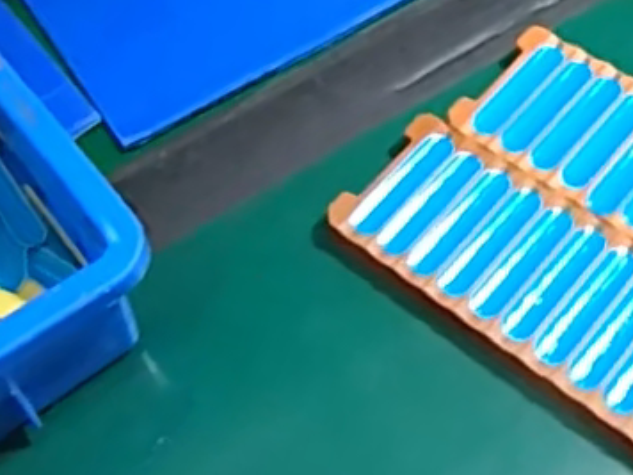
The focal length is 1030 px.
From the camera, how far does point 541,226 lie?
0.44 m

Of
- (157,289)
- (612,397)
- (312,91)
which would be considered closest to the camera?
(612,397)

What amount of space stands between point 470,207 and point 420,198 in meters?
0.02

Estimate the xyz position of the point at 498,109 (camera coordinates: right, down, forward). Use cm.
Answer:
(8.4, -5.9, 47.7)

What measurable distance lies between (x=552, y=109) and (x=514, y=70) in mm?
28

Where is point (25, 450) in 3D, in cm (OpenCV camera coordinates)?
(-11.9, 8.7, 42.5)

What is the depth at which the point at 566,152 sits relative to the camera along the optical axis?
464 mm

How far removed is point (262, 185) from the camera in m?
0.48

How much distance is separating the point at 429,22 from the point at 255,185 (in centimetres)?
12.9

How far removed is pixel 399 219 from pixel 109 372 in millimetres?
141

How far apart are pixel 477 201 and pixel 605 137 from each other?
66 mm

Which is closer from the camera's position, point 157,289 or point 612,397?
point 612,397

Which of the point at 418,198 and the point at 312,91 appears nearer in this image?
the point at 418,198

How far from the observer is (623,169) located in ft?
1.49

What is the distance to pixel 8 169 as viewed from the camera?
0.48 m

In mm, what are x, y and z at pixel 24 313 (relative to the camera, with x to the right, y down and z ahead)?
(-104, 27, 366)

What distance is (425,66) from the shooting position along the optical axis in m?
0.51

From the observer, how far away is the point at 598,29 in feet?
1.68

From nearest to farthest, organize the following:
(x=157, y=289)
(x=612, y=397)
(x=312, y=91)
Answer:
(x=612, y=397)
(x=157, y=289)
(x=312, y=91)

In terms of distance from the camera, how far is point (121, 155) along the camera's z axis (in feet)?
1.65

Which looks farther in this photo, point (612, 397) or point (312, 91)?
point (312, 91)

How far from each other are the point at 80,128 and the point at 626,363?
27.6 cm

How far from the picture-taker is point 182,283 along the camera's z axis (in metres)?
0.46
